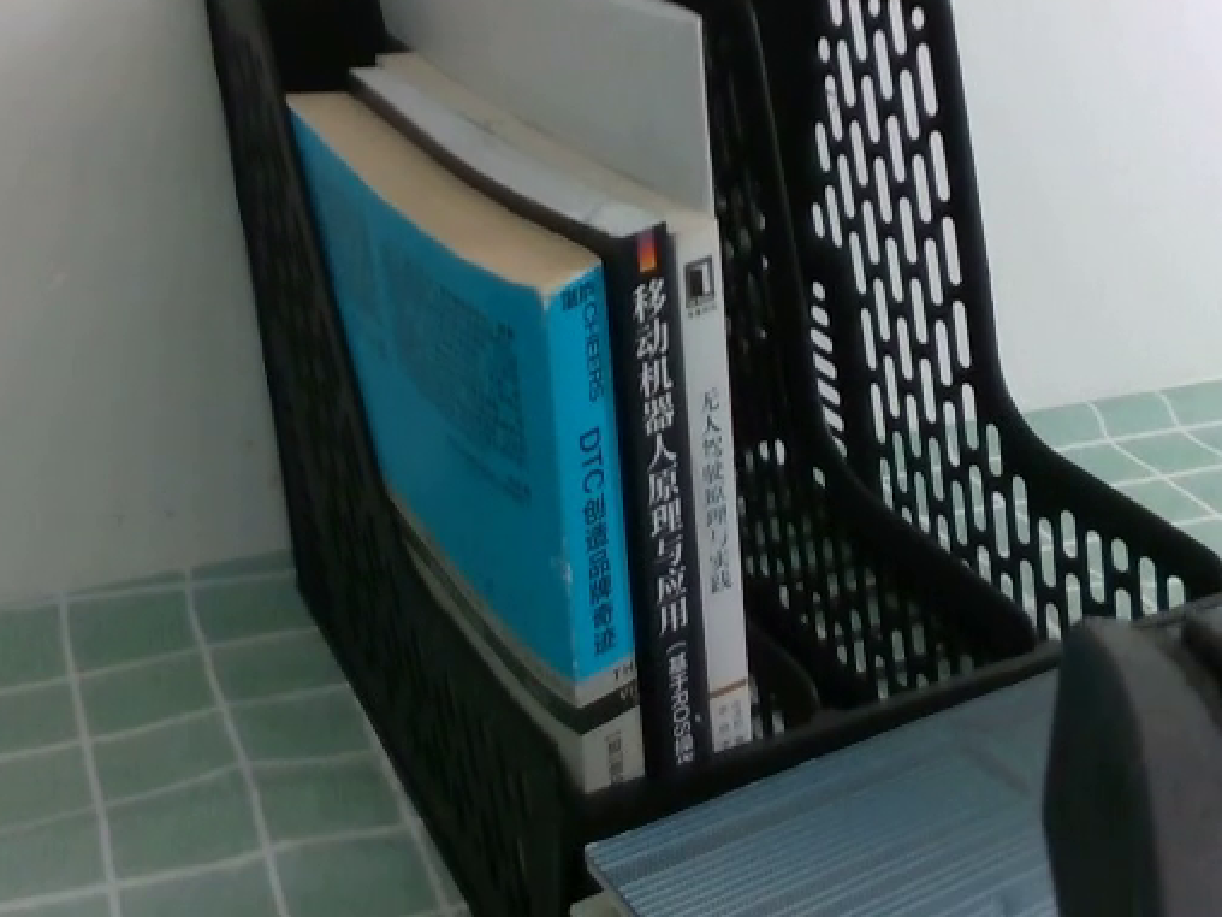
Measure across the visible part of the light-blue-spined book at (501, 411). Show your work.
Physical size ~ 17.0 cm
Endpoints: (437, 163), (599, 785)
Size in pixels = sqrt((599 - 437)**2 + (785 - 163)**2) = 643 px
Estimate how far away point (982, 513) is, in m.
0.606
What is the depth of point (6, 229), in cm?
54.7
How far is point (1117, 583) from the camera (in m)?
0.542
